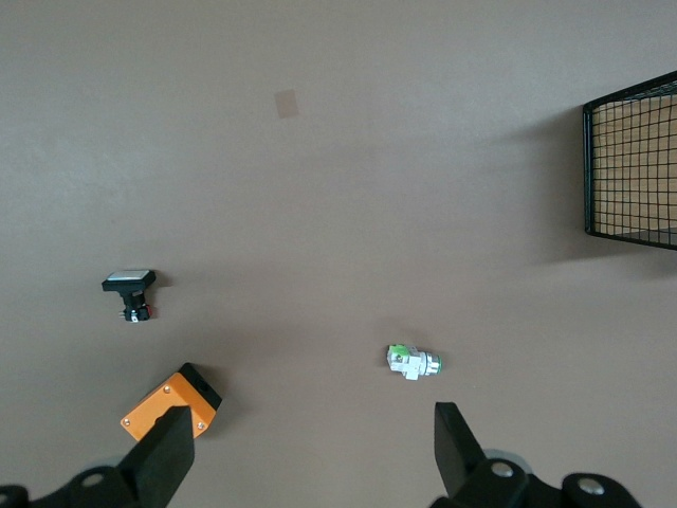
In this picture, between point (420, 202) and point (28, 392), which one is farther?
point (28, 392)

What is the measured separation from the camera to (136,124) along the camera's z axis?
1.534ft

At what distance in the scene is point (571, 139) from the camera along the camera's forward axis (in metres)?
0.479

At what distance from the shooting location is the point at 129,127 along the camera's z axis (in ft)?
1.536

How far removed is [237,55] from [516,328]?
46.8 centimetres

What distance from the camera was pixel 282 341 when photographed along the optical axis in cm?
51.6

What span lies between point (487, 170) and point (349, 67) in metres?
0.199

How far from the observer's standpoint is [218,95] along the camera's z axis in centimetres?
46.4

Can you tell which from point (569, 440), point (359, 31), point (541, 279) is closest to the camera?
point (359, 31)

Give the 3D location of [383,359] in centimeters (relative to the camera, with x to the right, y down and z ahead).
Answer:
(5.3, 12.8, 52.3)

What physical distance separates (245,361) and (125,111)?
32.9 cm

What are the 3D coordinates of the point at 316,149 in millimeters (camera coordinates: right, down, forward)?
(-29, -126, 476)

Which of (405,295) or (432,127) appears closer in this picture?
(432,127)

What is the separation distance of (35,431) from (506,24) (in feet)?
2.514

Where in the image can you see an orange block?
(170,401)

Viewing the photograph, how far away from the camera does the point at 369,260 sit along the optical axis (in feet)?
1.640

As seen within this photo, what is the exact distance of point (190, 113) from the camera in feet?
1.531

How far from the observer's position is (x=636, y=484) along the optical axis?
0.561 m
